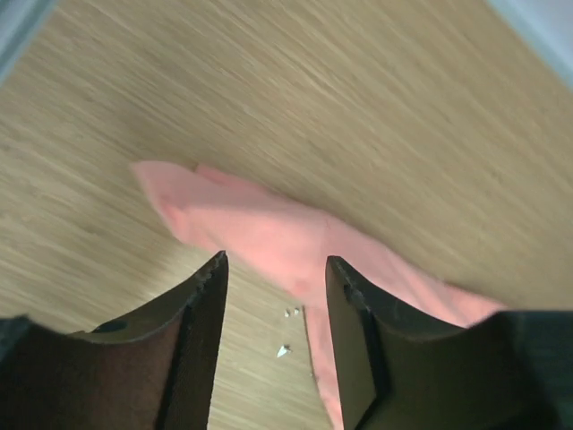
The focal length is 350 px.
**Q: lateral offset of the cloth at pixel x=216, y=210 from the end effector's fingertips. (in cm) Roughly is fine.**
6 centimeters left.

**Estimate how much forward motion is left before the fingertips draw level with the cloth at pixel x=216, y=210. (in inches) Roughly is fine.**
6 inches.

